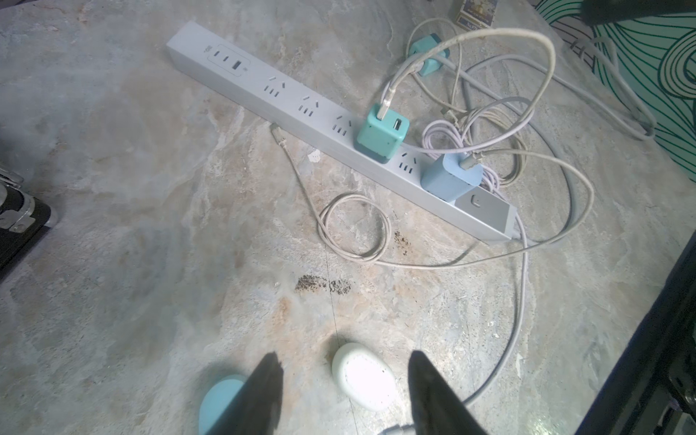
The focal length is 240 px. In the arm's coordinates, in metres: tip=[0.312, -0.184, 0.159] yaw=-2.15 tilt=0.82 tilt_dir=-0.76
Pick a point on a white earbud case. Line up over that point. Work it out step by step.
White earbud case: pixel (363, 380)
Going straight down, the gripper lands at: (314, 331)
Gap right in the image ≈ 0.042 m
Gap up in the image ≈ -0.035 m
Image right, in the arm's axes = (cos(yaw), sin(yaw)) = (cos(-2.15), sin(-2.15)) = (-0.547, -0.837)
Image up, in the arm's axes = (-sin(yaw), cos(yaw)) = (0.837, -0.547)
Move = gap right × image right + gap up × image up = 0.042 × (-0.547, -0.837) + (-0.035) × (0.837, -0.547) = (-0.052, -0.016) m
Goal = tip + move = (0.312, -0.184) + (-0.052, -0.016) = (0.260, -0.200) m
Length of the move = √((-0.052)² + (-0.016)²) = 0.054 m
Lined up before the move (within 0.02 m)? 0.054 ≥ 0.02, so no
